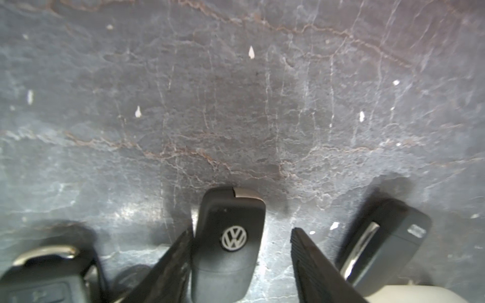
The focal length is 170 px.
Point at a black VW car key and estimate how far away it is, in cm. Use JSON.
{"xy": [231, 246], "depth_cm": 8.1}
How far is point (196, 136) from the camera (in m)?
0.08
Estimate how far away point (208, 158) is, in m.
0.09
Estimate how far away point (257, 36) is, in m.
0.08
